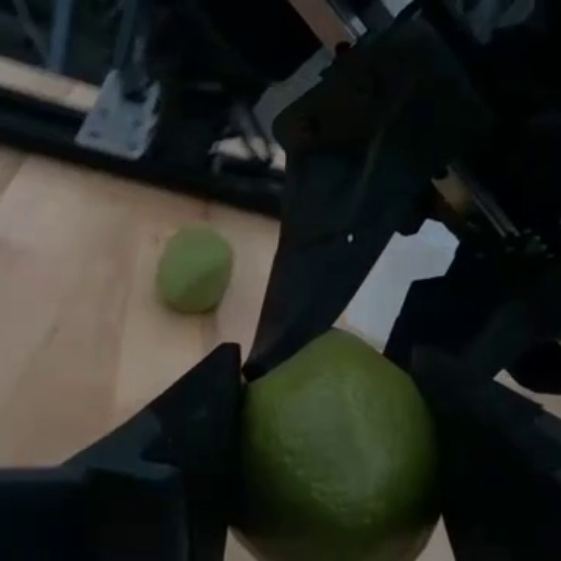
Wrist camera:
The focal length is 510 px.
Looking through the camera, the green fruit @ (338,451) is about 0.081 metres away.
